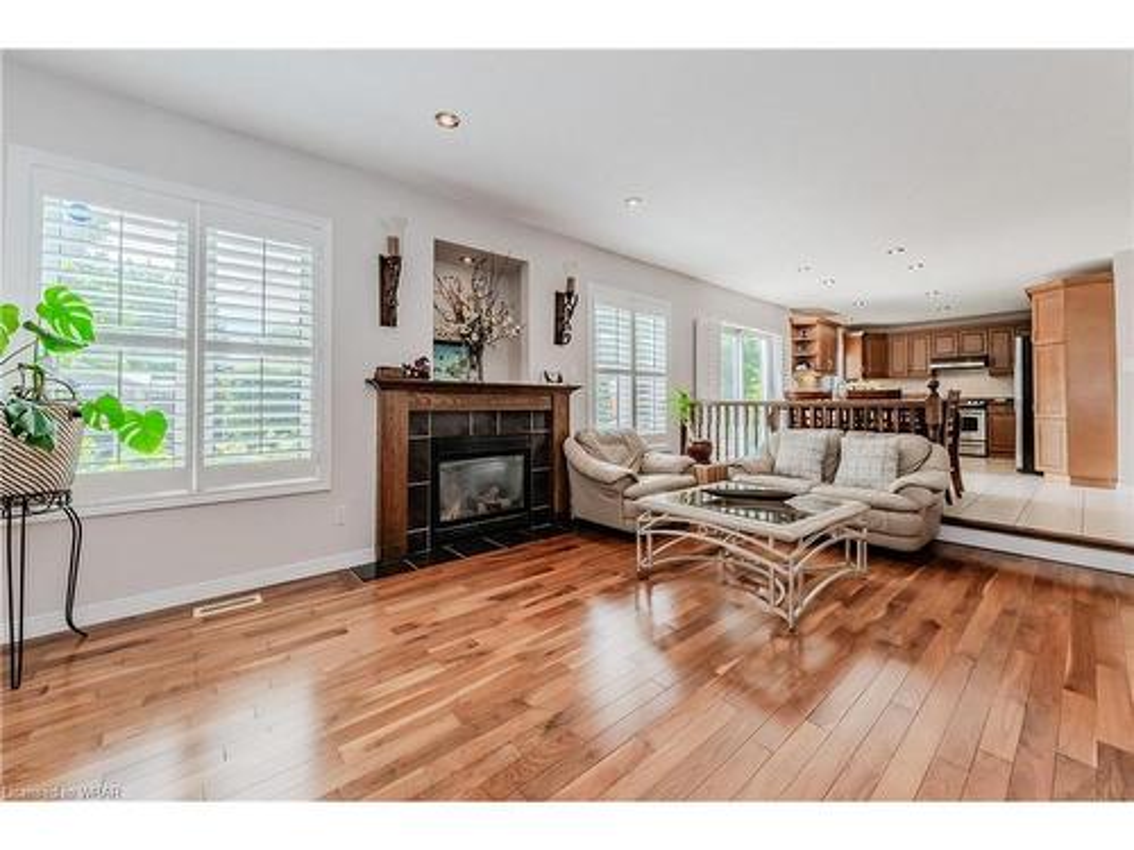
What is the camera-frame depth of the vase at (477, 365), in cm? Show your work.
Edges: (476, 343), (474, 381)
Physical size across the line of sight ≈ 30.4 cm
Size in pixels = √((476 − 474)² + (381 − 343)²) = 38 px
Focal length ≈ 500 px
Depth = focal length × physical size ÷ size in pixels = 500 × 30.4 ÷ 38 = 400.0 cm
